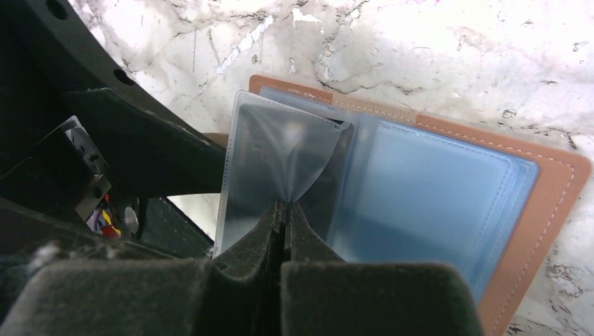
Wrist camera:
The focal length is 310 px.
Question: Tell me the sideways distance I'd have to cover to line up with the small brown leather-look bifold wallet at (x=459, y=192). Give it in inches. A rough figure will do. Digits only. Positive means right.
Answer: +3

